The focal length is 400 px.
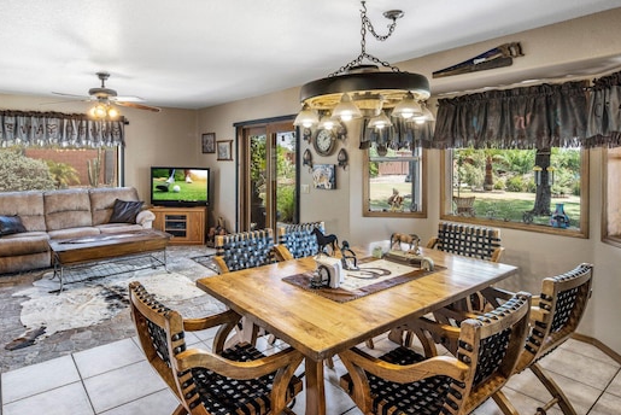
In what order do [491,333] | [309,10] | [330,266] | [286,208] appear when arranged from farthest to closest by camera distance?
[286,208] → [309,10] → [330,266] → [491,333]

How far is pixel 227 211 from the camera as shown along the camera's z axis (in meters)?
6.95

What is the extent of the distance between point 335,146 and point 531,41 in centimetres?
228

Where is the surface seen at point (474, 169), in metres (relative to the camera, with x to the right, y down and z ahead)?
(1.63, -0.38, 4.10)

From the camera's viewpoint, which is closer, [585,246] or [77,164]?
[585,246]

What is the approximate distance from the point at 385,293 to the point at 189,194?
5585mm

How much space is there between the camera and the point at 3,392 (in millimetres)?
2317

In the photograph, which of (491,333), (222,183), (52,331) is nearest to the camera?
(491,333)

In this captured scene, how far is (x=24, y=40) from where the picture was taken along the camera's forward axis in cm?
316

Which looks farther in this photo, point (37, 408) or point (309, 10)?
point (309, 10)

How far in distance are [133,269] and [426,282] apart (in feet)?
13.5

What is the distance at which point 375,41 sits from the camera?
11.2ft

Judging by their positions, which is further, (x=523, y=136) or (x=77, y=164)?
(x=77, y=164)

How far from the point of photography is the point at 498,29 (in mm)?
3110

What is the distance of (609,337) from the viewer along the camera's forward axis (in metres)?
3.14

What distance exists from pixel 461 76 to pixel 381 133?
1034 mm

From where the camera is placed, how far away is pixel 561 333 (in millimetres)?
2108

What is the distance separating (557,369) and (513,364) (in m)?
1.58

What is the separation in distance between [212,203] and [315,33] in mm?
4742

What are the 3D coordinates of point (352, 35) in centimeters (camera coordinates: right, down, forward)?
(33, -138, 323)

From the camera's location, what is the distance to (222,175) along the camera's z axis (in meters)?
7.04

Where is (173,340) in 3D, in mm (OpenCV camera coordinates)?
(-487, 470, 1365)

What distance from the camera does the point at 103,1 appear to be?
8.06ft
